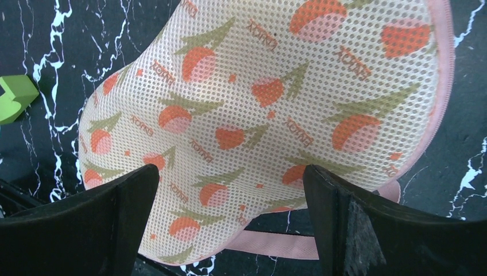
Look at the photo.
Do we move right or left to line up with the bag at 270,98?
right

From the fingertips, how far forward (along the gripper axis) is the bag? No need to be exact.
roughly 4 centimetres

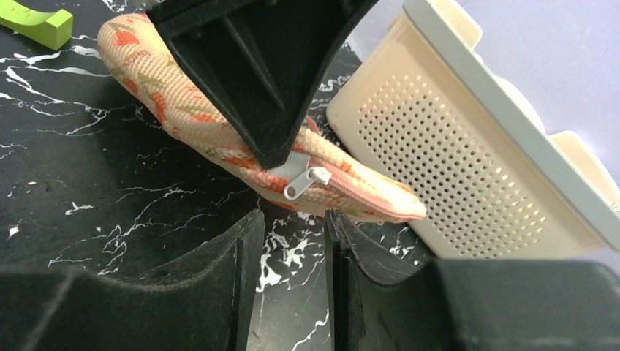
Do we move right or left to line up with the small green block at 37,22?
left

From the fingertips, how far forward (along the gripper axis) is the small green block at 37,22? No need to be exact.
roughly 18 centimetres

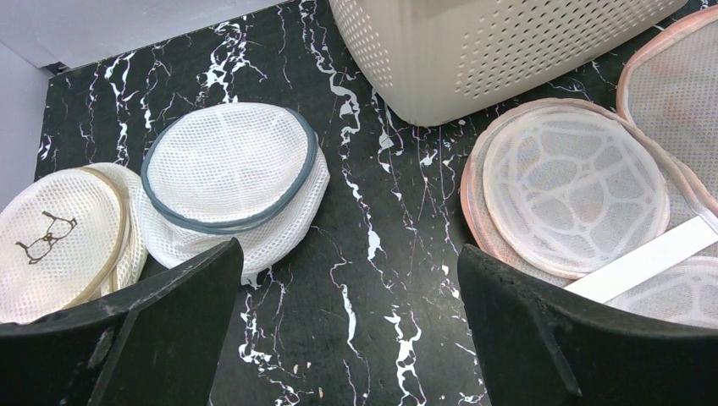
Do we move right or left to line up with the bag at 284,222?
left

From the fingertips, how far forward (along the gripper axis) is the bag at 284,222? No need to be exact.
roughly 12 centimetres

